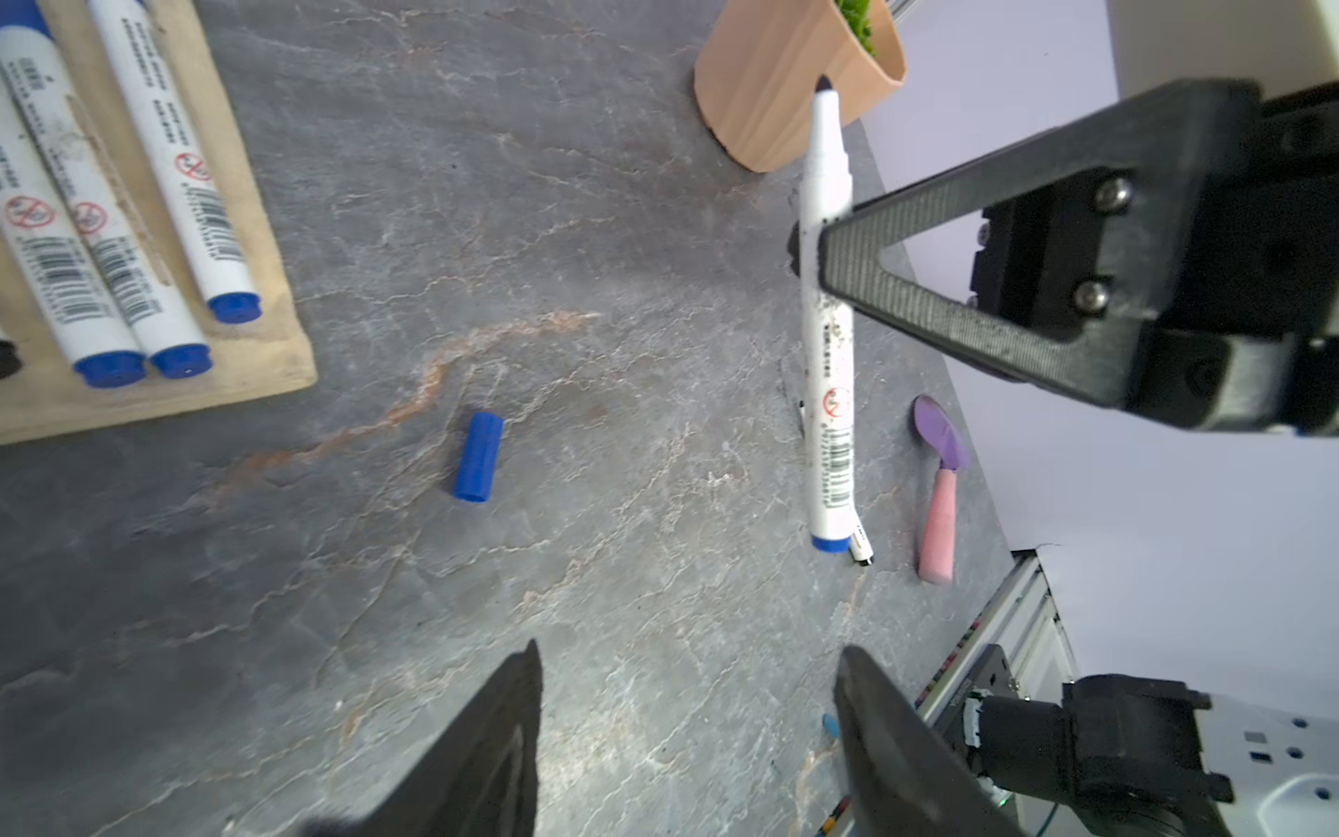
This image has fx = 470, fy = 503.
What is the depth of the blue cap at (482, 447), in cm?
18.6
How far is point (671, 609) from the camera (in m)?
0.25
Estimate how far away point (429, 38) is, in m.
0.25
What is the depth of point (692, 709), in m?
0.24
